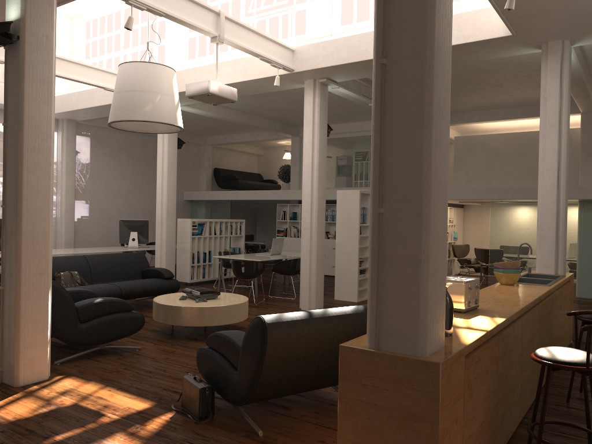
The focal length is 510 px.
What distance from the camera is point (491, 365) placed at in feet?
13.3

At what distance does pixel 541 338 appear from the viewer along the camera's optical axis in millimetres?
6019

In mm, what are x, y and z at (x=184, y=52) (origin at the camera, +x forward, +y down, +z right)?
(12489, -4119, -2725)

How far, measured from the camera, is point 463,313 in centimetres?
465

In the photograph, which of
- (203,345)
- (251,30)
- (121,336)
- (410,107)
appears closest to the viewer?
(410,107)

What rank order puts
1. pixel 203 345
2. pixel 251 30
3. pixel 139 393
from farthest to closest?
pixel 251 30 → pixel 203 345 → pixel 139 393

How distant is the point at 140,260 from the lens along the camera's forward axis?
1178 centimetres

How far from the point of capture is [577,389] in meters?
6.19

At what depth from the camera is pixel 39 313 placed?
19.8 ft

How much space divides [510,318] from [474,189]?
10578 mm

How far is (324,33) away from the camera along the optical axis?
37.2 ft

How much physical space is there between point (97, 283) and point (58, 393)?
527 centimetres

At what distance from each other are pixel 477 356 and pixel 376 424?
0.97 m

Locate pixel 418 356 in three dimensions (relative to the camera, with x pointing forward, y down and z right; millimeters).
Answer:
(3139, 827, 752)

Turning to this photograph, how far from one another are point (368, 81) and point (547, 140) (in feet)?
16.4

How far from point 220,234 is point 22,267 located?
9669 mm

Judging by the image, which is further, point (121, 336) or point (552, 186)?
point (552, 186)

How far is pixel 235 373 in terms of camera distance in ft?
16.0

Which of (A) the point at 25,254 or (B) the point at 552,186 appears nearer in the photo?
(A) the point at 25,254

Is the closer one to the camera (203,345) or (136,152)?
(203,345)

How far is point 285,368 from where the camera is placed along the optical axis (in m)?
4.66

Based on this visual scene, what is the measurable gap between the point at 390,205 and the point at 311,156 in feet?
26.0

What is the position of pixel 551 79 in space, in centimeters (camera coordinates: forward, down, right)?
(843, -234, 420)
